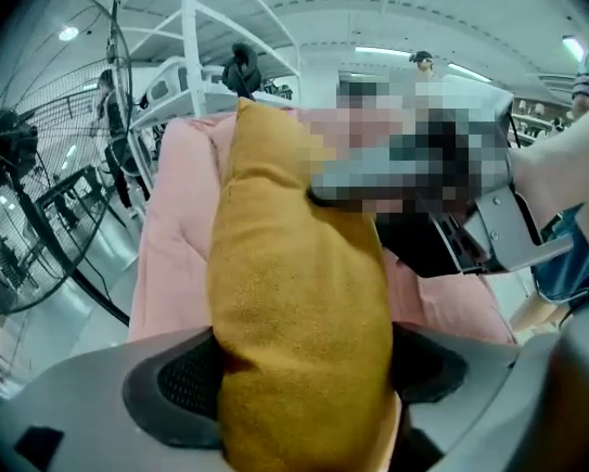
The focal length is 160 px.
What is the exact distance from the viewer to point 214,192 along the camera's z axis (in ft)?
1.233

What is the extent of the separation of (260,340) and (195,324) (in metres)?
0.206

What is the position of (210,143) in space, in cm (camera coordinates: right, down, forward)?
(-21.5, -23.7, 37.2)

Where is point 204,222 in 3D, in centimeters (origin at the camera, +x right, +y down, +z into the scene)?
(-20.3, -3.1, 34.8)

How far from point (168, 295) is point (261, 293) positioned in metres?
0.241

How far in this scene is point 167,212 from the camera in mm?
294

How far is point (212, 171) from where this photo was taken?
0.374 meters

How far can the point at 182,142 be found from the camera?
1.092 ft

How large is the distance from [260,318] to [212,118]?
0.521 meters

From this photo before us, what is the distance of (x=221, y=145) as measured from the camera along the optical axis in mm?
372

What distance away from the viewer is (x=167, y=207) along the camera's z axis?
296mm

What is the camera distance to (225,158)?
1.262 feet

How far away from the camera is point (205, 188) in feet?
1.178

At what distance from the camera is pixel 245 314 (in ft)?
0.254

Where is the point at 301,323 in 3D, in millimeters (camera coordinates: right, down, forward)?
(3, 44, 76)
